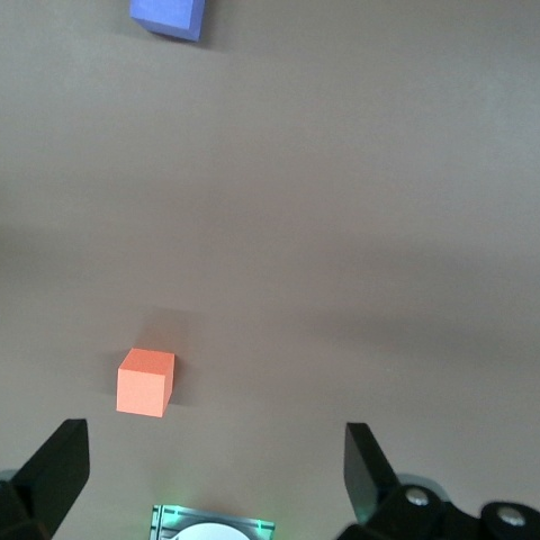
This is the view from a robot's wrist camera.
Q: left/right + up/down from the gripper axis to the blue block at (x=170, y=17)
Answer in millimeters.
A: Left 63 millimeters, then up 276 millimeters.
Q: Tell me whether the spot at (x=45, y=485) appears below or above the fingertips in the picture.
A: Below.
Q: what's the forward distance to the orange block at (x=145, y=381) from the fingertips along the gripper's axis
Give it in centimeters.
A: About 37.5 centimeters.
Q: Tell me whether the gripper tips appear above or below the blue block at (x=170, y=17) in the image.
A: Below.
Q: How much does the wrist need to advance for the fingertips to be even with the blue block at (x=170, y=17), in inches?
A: About 11.5 inches.
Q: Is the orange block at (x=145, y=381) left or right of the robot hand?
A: Left.
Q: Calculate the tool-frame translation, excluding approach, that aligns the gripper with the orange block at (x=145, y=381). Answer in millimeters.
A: Left 116 millimeters, then down 124 millimeters.
